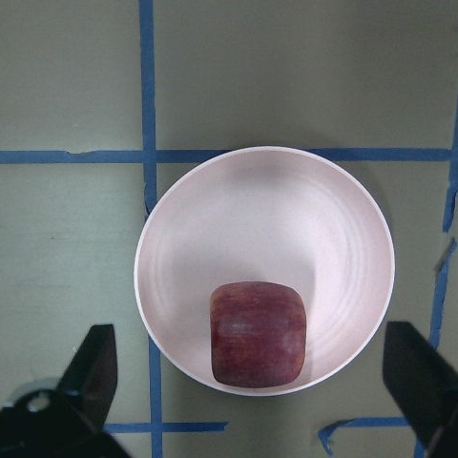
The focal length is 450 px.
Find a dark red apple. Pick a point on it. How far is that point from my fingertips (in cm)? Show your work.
Where the fingertips would meet: at (248, 335), depth ~ 15.9 cm
Dark red apple: at (259, 317), depth ~ 29.5 cm
Ahead = object depth - fingertip depth = 29.5 - 15.9 = 13.6 cm
Right of the fingertips ~ 1.7 cm
Down from the fingertips ~ 2.1 cm
Straight-line distance = sqrt(ahead**2 + right**2 + down**2) = sqrt(13.6**2 + 1.7**2 + 2.1**2) = 13.9 cm
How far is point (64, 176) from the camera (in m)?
0.344
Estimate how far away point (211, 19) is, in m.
0.322
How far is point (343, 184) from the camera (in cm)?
32.6
